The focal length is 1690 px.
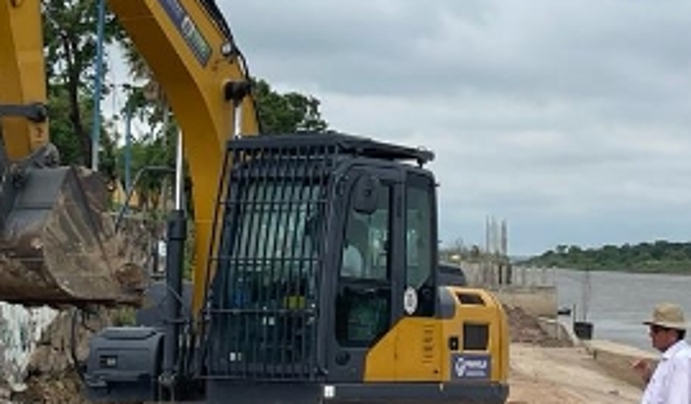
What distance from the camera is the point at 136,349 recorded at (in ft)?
38.5

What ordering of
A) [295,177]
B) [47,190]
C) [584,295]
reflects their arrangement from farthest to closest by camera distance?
[584,295] → [295,177] → [47,190]

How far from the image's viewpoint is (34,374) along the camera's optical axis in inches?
810

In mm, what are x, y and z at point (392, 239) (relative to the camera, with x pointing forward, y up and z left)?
(11748, -257, -327)

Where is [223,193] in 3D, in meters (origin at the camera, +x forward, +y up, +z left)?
(11.88, 0.06, 0.86)

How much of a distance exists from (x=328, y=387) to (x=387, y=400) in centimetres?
55

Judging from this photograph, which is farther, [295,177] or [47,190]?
[295,177]

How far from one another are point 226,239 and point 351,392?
4.54ft

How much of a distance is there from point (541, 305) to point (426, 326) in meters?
49.2

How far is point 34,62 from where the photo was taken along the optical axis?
10476 millimetres

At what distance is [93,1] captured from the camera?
35440 mm

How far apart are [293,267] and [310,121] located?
53310mm

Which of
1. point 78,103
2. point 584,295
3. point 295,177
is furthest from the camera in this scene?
point 584,295

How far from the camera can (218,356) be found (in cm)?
1152

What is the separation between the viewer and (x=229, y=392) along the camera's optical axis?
453 inches

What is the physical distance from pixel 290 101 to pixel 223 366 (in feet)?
176

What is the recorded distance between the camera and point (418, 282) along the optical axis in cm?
1199

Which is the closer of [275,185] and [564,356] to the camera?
[275,185]

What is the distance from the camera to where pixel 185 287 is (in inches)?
464

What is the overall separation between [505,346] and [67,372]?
32.2 feet

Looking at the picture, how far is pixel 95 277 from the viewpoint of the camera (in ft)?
33.2

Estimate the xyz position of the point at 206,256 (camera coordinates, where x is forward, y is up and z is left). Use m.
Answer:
(11.88, -0.39, 0.98)

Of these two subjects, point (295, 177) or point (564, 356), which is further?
point (564, 356)
